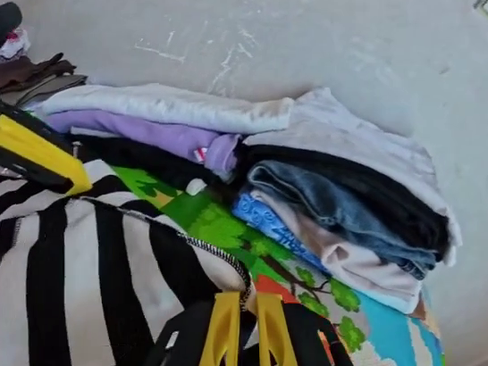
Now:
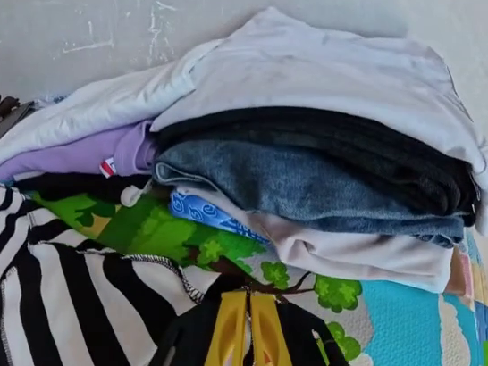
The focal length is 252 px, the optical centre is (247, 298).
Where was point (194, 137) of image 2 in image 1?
[283, 160]
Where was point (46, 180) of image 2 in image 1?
[119, 144]
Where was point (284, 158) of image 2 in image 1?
[345, 193]
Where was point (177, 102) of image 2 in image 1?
[270, 131]
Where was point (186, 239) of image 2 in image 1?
[240, 234]
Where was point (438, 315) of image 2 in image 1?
[408, 330]
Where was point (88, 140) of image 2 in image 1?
[179, 127]
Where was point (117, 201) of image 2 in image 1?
[181, 187]
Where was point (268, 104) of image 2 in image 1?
[347, 158]
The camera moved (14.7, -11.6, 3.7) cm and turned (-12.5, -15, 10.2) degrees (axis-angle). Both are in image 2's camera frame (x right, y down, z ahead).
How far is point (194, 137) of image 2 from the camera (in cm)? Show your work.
Same point in image 1: (283, 160)
Lens distortion: too large to triangulate
Depth by eye ≈ 23.0 cm
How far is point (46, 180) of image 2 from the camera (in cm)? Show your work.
Same point in image 1: (119, 144)
Lens distortion: too large to triangulate
Depth by eye ≈ 31.3 cm
